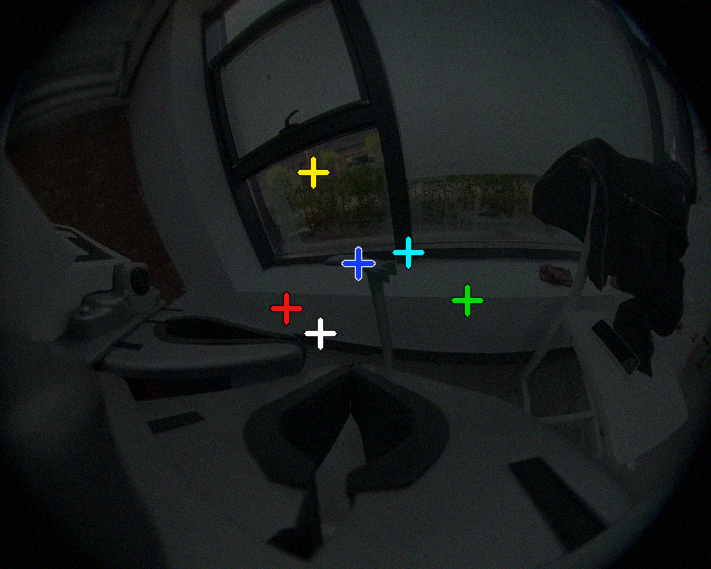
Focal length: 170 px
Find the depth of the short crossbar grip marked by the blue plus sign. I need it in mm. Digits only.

230

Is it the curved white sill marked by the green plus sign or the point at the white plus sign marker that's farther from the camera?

point at the white plus sign marker

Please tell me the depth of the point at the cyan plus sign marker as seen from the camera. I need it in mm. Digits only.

762

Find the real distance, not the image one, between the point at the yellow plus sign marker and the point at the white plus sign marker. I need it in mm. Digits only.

876

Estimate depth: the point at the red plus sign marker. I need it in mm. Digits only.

859

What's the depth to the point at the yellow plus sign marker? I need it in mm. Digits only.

797

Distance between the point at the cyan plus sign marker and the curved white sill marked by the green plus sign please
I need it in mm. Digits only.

347

